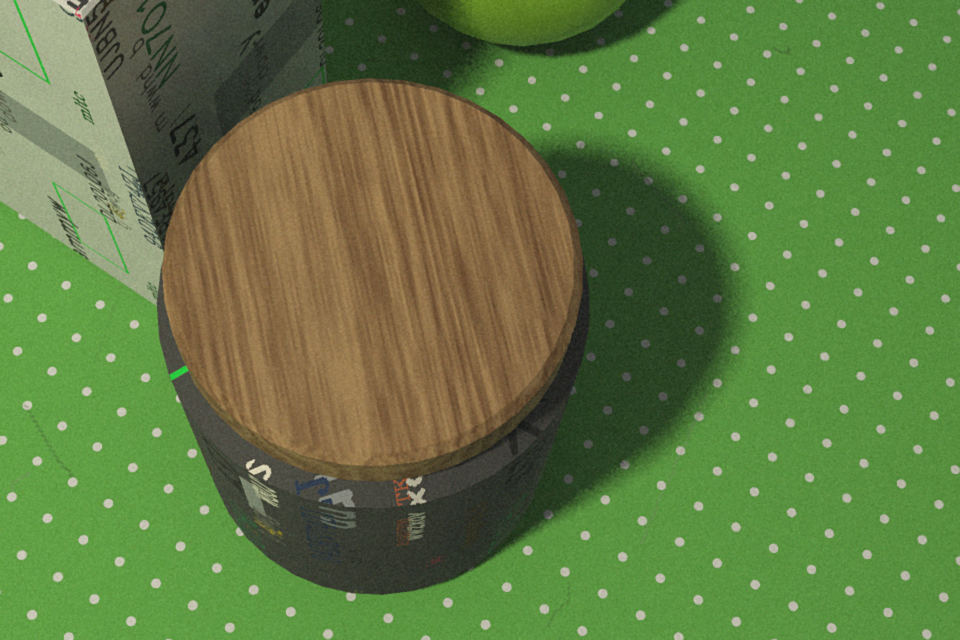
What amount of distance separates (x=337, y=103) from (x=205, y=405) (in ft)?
0.215

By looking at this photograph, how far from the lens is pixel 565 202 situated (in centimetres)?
30.3

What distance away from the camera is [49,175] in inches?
14.43

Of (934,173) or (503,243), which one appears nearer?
(503,243)

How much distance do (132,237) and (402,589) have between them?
0.354 ft

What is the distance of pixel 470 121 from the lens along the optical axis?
1.008 ft

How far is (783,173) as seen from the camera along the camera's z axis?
43.7cm

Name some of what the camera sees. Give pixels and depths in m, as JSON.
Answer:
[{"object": "jar", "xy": [374, 329], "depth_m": 0.291}]

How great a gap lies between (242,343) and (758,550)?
16.9 centimetres

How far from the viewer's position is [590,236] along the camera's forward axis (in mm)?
427

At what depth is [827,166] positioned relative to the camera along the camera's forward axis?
0.438 metres

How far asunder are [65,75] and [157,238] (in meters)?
0.065

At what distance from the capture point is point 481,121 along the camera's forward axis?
1.009 ft

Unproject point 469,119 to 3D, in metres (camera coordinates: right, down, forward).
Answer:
(-0.002, -0.040, 0.308)

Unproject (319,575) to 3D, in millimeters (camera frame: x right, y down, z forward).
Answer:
(-39, 61, 369)

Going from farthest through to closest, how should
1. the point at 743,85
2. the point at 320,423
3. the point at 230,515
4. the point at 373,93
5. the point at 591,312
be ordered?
the point at 743,85 → the point at 591,312 → the point at 230,515 → the point at 373,93 → the point at 320,423

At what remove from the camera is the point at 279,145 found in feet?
0.995

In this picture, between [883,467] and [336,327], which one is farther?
[883,467]
